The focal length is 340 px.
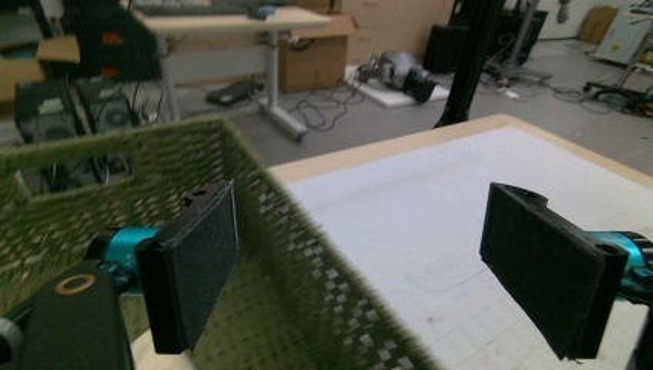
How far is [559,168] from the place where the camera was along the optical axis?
1.828ft

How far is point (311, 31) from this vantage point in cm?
227.3

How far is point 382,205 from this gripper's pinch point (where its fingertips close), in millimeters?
330

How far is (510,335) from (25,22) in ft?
9.65

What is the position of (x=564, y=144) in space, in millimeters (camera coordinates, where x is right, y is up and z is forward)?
(461, 79, 644)

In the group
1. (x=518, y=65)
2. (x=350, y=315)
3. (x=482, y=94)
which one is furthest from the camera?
(x=518, y=65)

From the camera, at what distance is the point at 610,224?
44.5 cm

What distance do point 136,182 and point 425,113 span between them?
2.32m

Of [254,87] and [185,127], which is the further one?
[254,87]

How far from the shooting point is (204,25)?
125.4 centimetres

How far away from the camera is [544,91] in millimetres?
3076

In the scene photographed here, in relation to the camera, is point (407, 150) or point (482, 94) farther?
point (482, 94)

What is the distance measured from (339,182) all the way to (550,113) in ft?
9.31

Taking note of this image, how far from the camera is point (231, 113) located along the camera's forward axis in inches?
83.65

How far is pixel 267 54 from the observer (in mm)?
1890

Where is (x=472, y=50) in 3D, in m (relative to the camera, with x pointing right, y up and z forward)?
(0.604, 0.562, 1.384)

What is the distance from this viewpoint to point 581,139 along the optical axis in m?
2.28

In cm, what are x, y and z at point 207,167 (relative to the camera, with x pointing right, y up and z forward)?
(-12.6, 1.9, 35.1)

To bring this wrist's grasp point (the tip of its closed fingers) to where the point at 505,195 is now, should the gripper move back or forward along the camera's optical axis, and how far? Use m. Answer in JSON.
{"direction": "back", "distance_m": 0.024}

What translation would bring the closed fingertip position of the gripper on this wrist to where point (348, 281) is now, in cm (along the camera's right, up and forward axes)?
(0.3, -4.7, 7.5)

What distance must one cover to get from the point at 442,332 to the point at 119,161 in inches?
62.59

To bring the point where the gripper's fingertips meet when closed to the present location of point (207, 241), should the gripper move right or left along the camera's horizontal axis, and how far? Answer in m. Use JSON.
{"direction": "left", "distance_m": 0.038}

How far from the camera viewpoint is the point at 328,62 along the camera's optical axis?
2.51m

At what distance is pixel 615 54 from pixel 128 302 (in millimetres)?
5192

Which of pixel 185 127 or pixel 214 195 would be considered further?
pixel 185 127

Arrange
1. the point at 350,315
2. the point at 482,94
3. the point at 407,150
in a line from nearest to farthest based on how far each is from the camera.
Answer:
the point at 350,315 < the point at 407,150 < the point at 482,94

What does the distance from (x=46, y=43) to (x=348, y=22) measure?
1904mm
